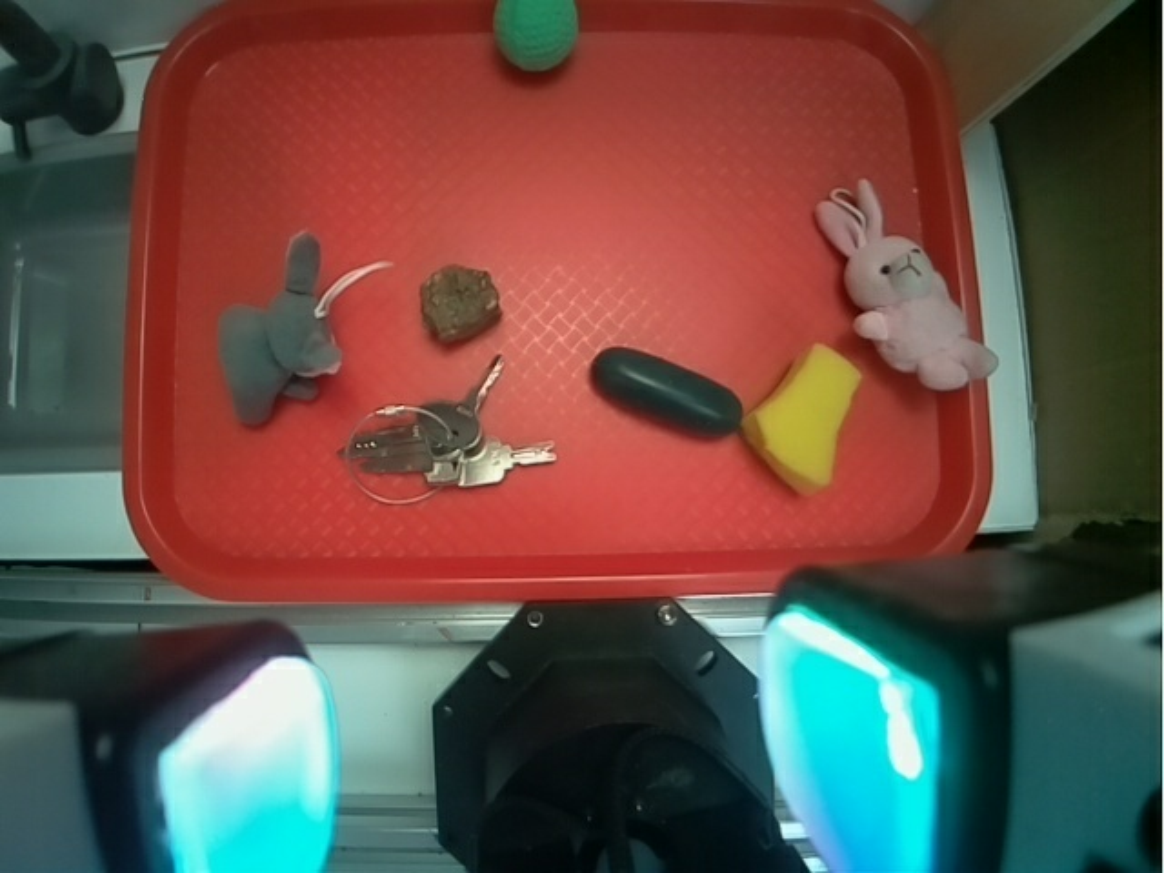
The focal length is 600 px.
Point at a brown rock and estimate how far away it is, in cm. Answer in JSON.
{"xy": [461, 304], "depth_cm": 26.6}
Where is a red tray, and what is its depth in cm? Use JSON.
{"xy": [730, 110], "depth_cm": 29.9}
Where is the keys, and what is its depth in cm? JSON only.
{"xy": [439, 446], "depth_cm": 28.0}
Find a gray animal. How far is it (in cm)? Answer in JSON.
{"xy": [277, 339], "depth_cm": 25.1}
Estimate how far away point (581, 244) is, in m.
0.293
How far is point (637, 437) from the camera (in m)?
0.287
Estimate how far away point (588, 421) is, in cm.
28.7
